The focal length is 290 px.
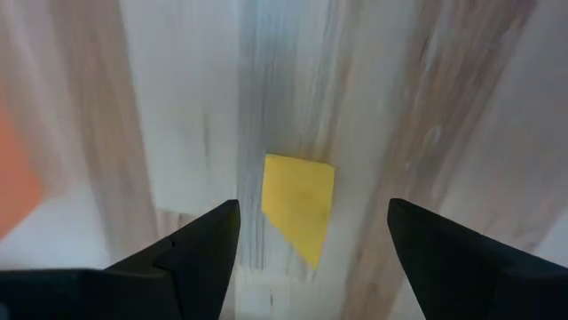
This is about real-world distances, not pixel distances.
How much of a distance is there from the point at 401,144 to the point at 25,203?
0.186 m

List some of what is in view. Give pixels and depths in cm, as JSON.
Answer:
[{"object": "yellow block", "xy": [300, 206], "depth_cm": 12.1}]

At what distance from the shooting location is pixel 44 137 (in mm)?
140

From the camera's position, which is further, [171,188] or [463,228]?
[171,188]

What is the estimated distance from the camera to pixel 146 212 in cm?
15.2

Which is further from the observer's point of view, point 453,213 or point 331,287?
point 331,287

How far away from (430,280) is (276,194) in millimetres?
65

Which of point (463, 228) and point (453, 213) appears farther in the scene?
point (453, 213)

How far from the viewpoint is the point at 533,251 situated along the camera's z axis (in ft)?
0.404

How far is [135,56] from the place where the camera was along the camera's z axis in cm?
11.3

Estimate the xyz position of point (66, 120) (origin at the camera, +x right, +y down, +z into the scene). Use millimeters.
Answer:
(-103, -20, 133)

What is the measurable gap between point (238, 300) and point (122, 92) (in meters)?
0.132

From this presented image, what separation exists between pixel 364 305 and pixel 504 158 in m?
0.102

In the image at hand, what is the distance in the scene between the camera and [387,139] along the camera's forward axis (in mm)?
111

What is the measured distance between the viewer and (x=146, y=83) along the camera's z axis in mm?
117

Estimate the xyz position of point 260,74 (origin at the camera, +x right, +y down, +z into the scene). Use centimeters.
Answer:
(-1.0, -3.3, 10.8)

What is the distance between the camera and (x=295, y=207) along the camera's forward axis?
0.121 metres

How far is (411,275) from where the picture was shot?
9.0 centimetres
